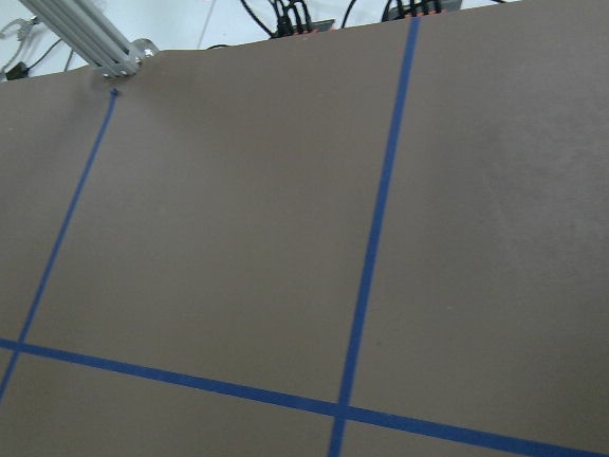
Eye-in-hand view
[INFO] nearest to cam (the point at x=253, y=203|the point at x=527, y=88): the point at x=527, y=88
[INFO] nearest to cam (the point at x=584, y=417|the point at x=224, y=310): the point at x=584, y=417
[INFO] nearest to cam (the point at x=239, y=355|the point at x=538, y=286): the point at x=538, y=286
